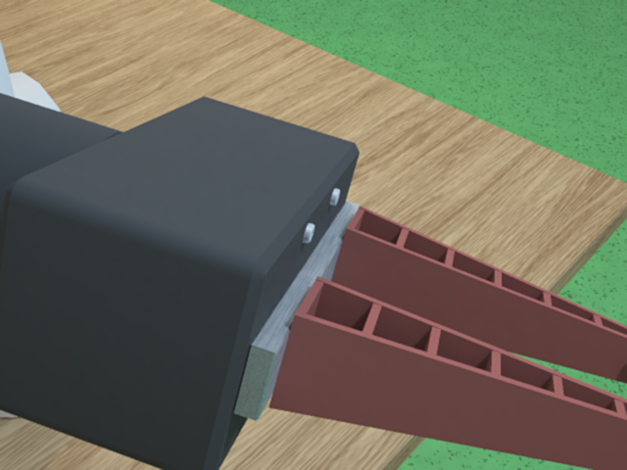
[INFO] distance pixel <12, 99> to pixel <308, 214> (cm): 9.5
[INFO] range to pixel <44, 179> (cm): 17.5
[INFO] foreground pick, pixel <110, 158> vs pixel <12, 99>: pixel <110, 158>
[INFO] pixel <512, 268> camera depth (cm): 80.4
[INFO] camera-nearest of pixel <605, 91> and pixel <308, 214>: pixel <308, 214>
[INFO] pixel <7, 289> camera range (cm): 17.8
